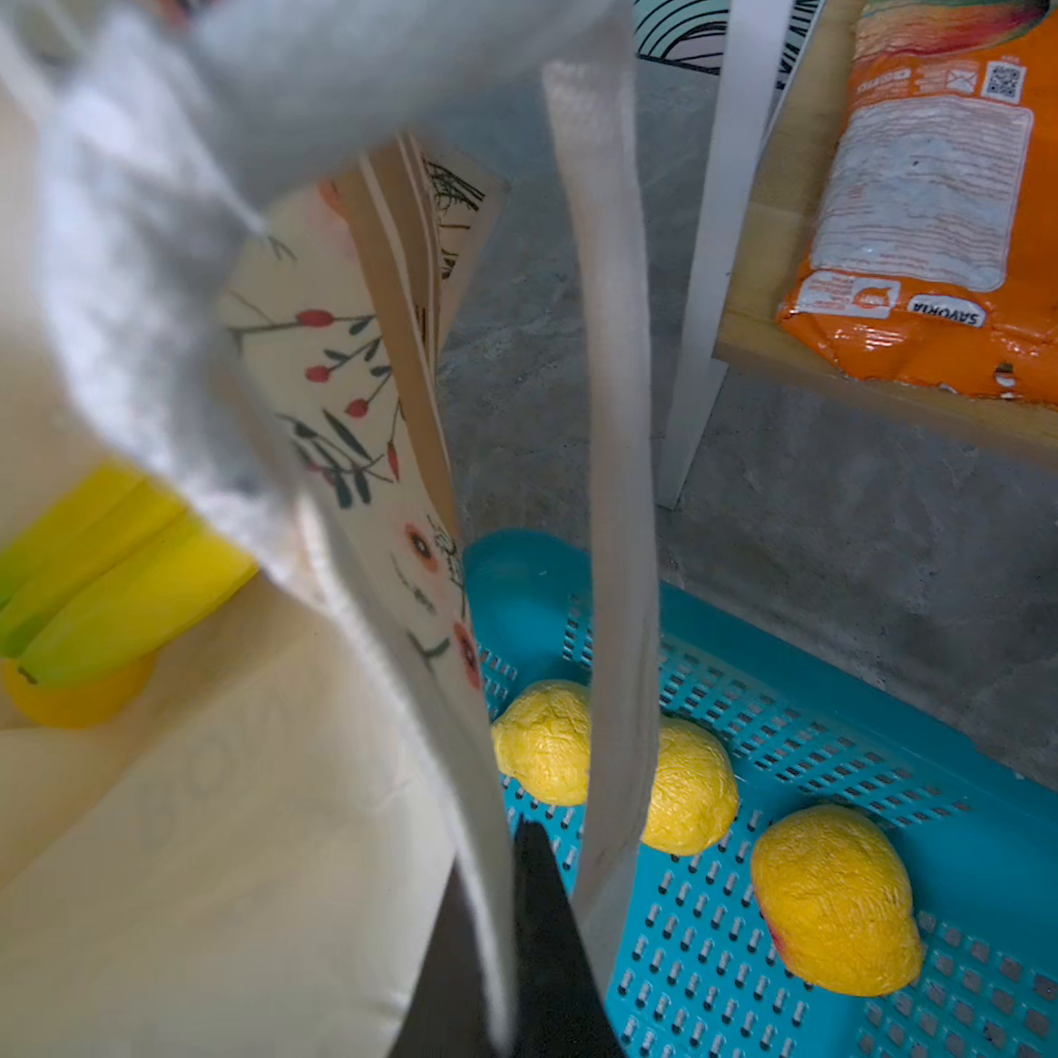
Prompt: How wide is the dull yellow fruit at [825, 866] where the fingers would close on it, in metres? Tell me briefly.
Response: Roughly 0.057 m.

Prompt: How far off is the lemon at [541, 730] from whoever took this picture, in metres? Tell me briefly.
Response: I'd estimate 0.283 m.

